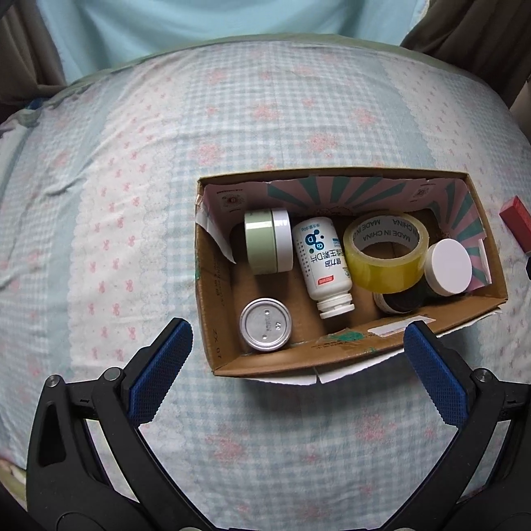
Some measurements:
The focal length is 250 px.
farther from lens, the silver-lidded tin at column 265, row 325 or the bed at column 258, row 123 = bed
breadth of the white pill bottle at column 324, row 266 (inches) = 1.8
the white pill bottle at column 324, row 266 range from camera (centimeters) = 25.2
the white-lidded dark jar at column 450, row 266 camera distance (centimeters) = 26.0
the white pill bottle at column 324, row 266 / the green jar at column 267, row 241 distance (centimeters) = 6.2
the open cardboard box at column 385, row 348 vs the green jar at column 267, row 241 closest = open cardboard box
